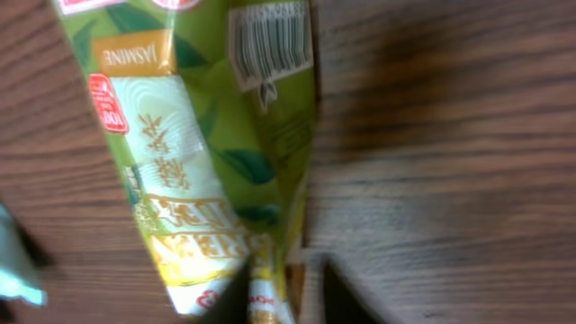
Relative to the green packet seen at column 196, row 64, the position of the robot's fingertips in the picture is lower.
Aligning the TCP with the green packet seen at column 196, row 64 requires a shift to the left.
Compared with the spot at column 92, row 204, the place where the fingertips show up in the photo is lower.
